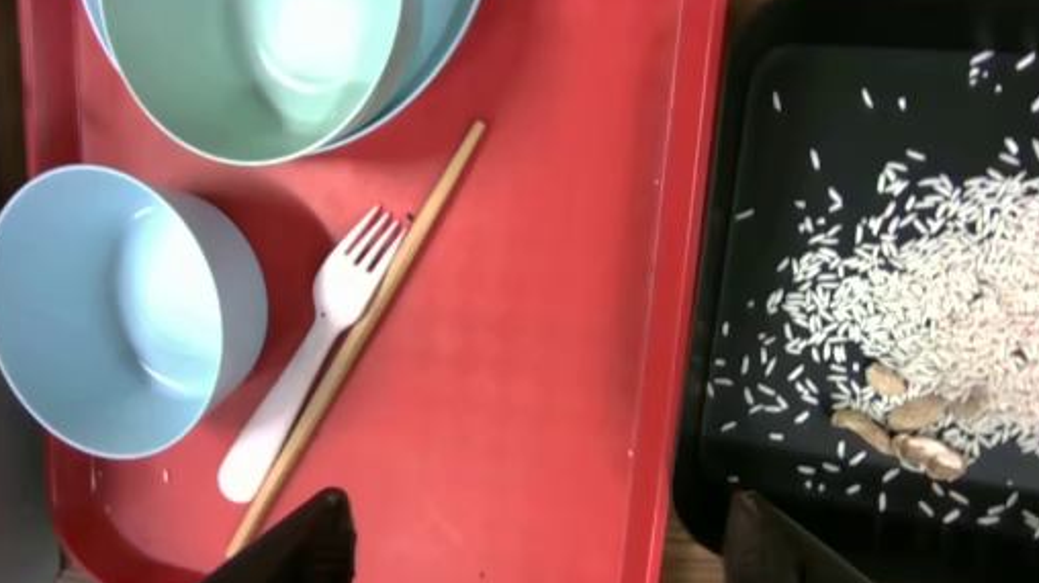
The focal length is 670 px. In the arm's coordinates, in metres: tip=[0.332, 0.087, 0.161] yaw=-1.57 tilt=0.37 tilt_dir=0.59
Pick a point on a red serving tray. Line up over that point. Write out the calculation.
Red serving tray: at (495, 436)
Going straight down, the gripper lands at: (629, 316)
Gap right in the image ~ -0.054 m
Gap up in the image ~ -0.054 m
Image right, in the arm's axes = (cos(yaw), sin(yaw)) = (cos(-1.57), sin(-1.57)) = (0.001, -1.000)
Image up, in the arm's axes = (-sin(yaw), cos(yaw)) = (1.000, 0.001)
Move = gap right * image right + gap up * image up = -0.054 * (0.001, -1.000) + (-0.054) * (1.000, 0.001) = (-0.054, 0.054) m
Target = tip + move = (0.332, 0.087) + (-0.054, 0.054) = (0.278, 0.141) m
Distance to move = sqrt((-0.054)**2 + 0.054**2) = 0.076 m
Lined up already (within 0.02 m)? 0.076 >= 0.02, so no
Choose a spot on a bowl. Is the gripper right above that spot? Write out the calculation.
Bowl: at (123, 291)
Going straight down, the gripper lands at: (629, 316)
Gap right in the image ~ -0.235 m
Gap up in the image ~ 0.000 m
Image right, in the arm's axes = (cos(yaw), sin(yaw)) = (cos(-1.57), sin(-1.57)) = (0.001, -1.000)
Image up, in the arm's axes = (-sin(yaw), cos(yaw)) = (1.000, 0.001)
Move = gap right * image right + gap up * image up = -0.235 * (0.001, -1.000) + 0.000 * (1.000, 0.001) = (0.000, 0.235) m
Target = tip + move = (0.332, 0.087) + (0.000, 0.235) = (0.332, 0.322) m
Distance to move = sqrt(0.000**2 + 0.235**2) = 0.235 m
Lined up (within 0.02 m)? 0.235 >= 0.02, so no
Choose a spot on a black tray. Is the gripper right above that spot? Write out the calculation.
Black tray: at (837, 37)
Going straight down, the gripper lands at: (629, 316)
Gap right in the image ~ 0.068 m
Gap up in the image ~ 0.100 m
Image right, in the arm's axes = (cos(yaw), sin(yaw)) = (cos(-1.57), sin(-1.57)) = (0.001, -1.000)
Image up, in the arm's axes = (-sin(yaw), cos(yaw)) = (1.000, 0.001)
Move = gap right * image right + gap up * image up = 0.068 * (0.001, -1.000) + 0.100 * (1.000, 0.001) = (0.100, -0.068) m
Target = tip + move = (0.332, 0.087) + (0.100, -0.068) = (0.432, 0.019) m
Distance to move = sqrt(0.100**2 + (-0.068)**2) = 0.121 m
Lined up (within 0.02 m)? 0.121 >= 0.02, so no
